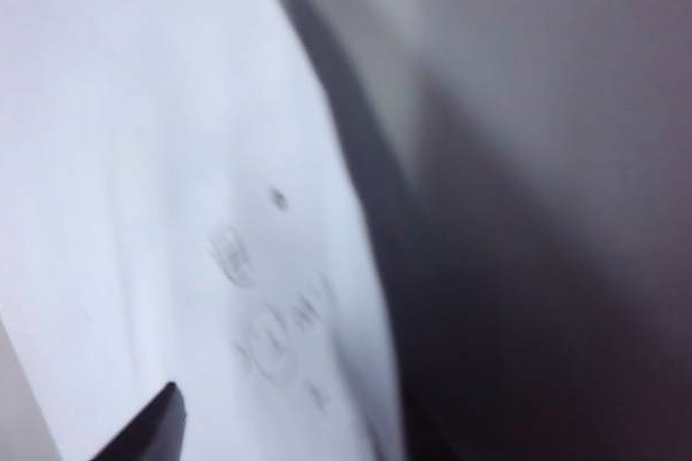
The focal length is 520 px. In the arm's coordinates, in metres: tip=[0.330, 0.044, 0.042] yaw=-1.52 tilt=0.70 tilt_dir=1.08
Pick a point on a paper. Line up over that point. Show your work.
Paper: pixel (139, 142)
Where the gripper would land: (335, 355)
Gap right in the image ≈ -0.063 m
Gap up in the image ≈ 0.038 m
Image right, in the arm's axes = (cos(yaw), sin(yaw)) = (cos(-1.52), sin(-1.52)) = (0.051, -0.999)
Image up, in the arm's axes = (-sin(yaw), cos(yaw)) = (0.999, 0.051)
Move = gap right * image right + gap up * image up = -0.063 * (0.051, -0.999) + 0.038 * (0.999, 0.051) = (0.035, 0.065) m
Target = tip + move = (0.330, 0.044) + (0.035, 0.065) = (0.365, 0.109) m
Length of the move = sqrt(0.035^2 + 0.065^2) = 0.074 m
Lined up to begin with (within 0.02 m)? 0.074 >= 0.02, so no
